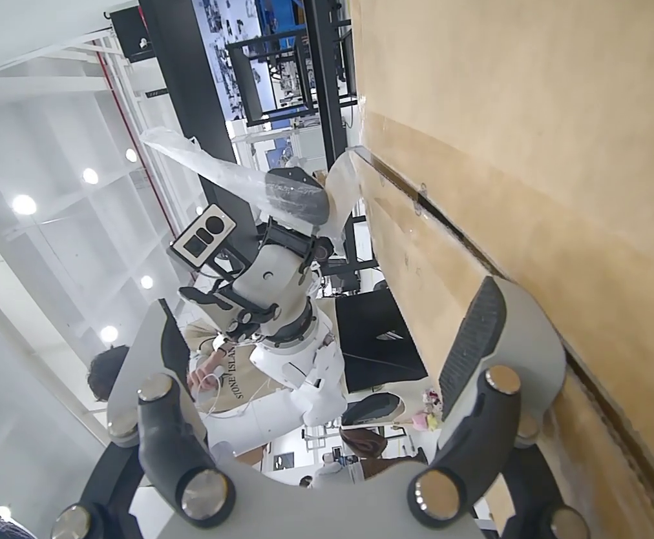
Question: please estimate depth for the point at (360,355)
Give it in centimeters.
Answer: 88.7 centimeters

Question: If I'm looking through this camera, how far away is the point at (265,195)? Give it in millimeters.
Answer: 252 millimeters

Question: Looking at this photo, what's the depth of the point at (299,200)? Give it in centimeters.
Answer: 23.8 centimeters

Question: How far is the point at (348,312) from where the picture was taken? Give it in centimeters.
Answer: 95.4 centimeters

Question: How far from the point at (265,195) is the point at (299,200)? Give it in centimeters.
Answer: 3.3 centimeters

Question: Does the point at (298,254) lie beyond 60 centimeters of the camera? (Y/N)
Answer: N

